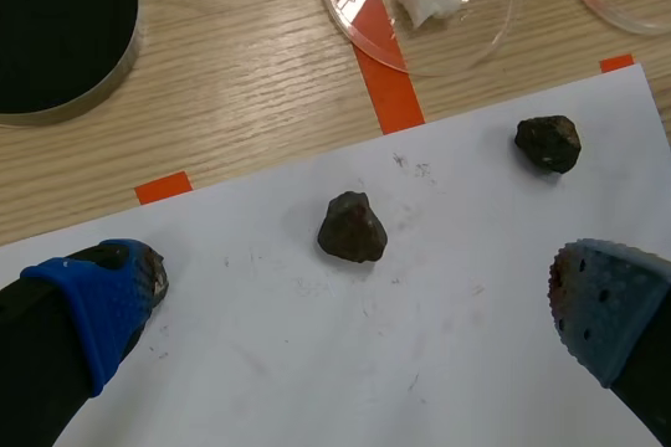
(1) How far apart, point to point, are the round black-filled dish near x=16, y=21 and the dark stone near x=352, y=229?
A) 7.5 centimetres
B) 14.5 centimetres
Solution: B
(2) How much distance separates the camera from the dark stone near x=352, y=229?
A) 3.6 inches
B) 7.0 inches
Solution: B
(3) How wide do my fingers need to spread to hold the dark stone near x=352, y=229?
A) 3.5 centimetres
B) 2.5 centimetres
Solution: B
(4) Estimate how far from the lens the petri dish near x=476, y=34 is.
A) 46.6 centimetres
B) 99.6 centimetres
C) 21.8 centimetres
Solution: C
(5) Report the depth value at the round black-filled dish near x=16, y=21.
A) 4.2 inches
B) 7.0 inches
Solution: B
